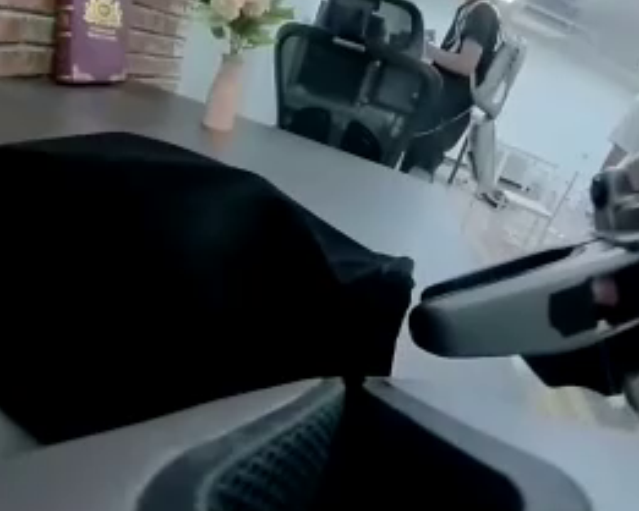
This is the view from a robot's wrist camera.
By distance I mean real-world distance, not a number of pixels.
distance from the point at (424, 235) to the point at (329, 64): 72.9 centimeters
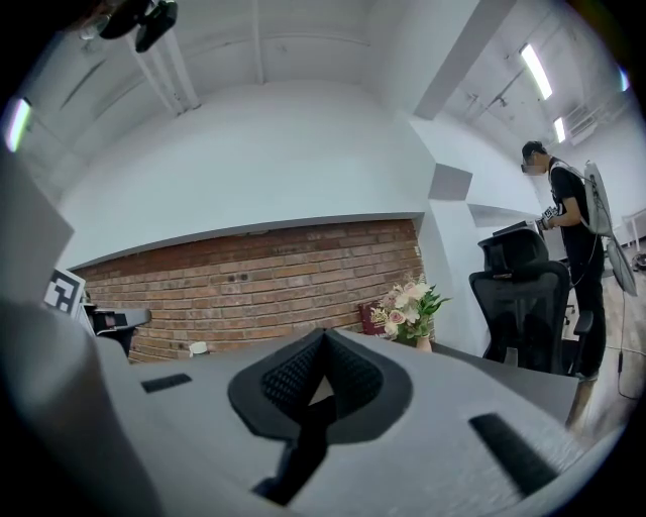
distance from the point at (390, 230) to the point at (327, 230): 39.9 centimeters
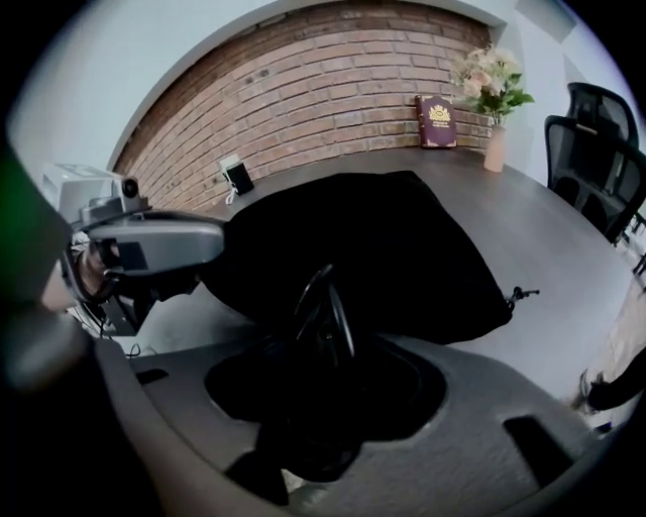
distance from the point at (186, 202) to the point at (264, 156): 66.9 centimeters
